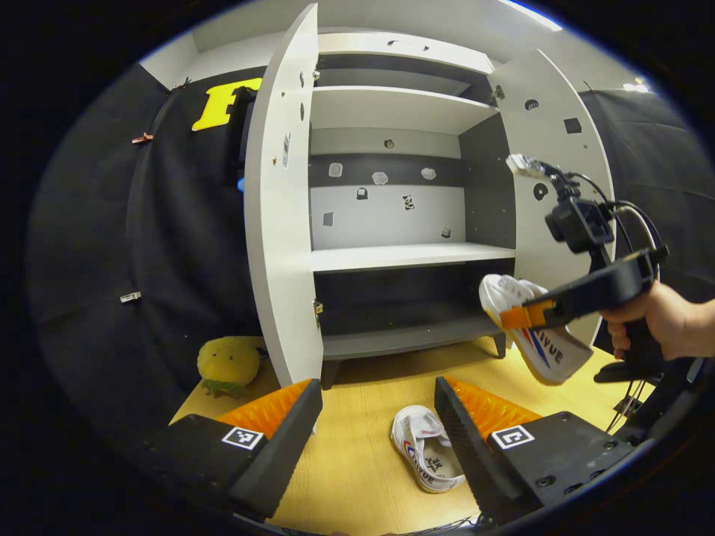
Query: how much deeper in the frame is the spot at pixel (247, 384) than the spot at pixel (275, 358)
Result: 27.2cm.
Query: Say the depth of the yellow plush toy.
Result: 45.0cm.
